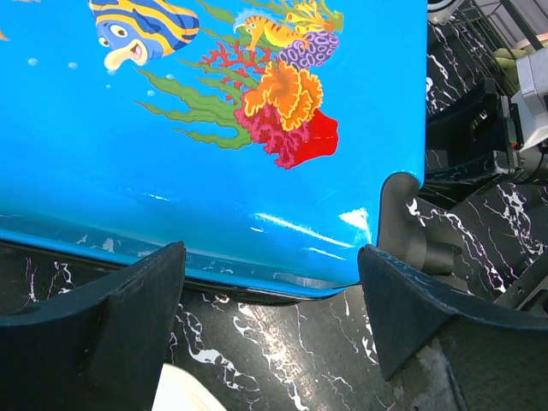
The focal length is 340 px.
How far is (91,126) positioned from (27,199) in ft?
0.148

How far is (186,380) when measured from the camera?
0.906ft

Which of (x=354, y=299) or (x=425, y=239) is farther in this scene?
(x=354, y=299)

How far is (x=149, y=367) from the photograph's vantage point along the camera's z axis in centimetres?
10.7

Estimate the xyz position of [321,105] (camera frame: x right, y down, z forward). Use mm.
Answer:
(29, -65, 209)

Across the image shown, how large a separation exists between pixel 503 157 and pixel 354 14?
184 mm

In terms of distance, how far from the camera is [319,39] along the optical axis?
22.5cm

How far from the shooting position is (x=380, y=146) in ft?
0.705

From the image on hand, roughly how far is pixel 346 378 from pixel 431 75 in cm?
51.1

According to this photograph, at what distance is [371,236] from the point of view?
19.5cm

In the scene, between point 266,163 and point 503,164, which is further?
point 503,164

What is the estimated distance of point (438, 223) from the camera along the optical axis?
497mm

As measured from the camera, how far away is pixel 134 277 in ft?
0.325

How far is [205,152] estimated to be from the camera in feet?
0.584

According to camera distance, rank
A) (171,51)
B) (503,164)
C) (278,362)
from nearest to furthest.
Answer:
(171,51)
(503,164)
(278,362)

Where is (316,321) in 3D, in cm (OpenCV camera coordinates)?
(5.0, 13.6, 40.3)

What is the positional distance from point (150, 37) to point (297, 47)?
3.58 inches

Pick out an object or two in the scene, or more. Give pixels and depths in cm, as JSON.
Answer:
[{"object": "blue shell", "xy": [215, 154], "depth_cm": 17.9}]
